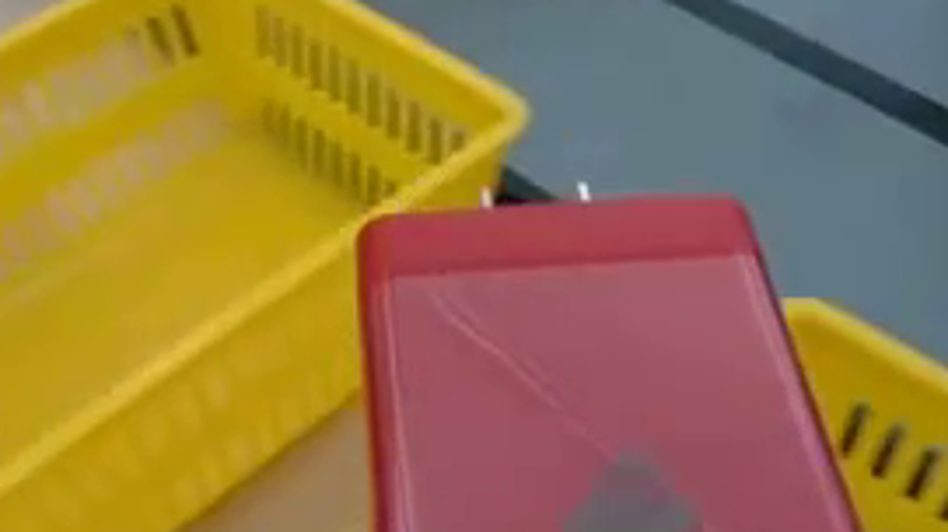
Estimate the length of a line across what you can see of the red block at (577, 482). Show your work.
Real size ≈ 4.4 cm
Edge pixels: (375, 498), (832, 463)
Size in pixels = √((832 − 375)² + (498 − 463)²) = 458 px
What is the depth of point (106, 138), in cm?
28.3
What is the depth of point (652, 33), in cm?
177.5
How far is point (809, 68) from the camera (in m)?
1.70
